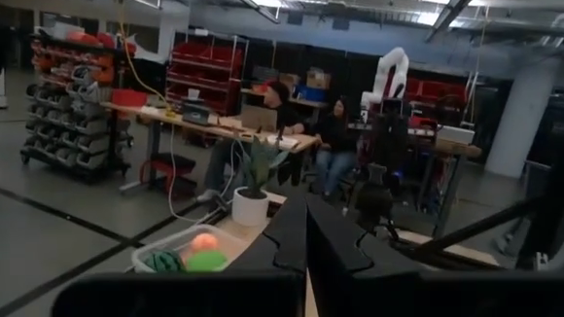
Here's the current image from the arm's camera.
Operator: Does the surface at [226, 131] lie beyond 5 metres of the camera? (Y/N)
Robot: N.
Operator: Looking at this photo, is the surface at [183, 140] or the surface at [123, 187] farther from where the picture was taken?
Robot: surface at [183, 140]
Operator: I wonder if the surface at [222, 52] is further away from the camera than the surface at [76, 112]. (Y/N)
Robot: Y.
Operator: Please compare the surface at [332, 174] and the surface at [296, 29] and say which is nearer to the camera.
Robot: surface at [332, 174]
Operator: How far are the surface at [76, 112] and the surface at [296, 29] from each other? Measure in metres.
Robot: 3.52
